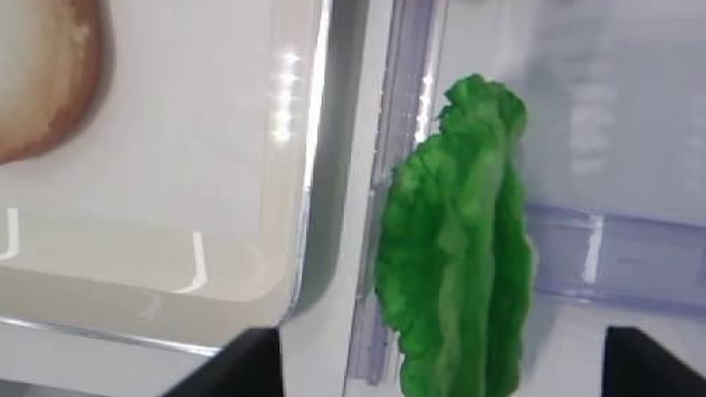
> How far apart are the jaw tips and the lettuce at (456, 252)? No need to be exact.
The lettuce at (456, 252) is 2cm away.
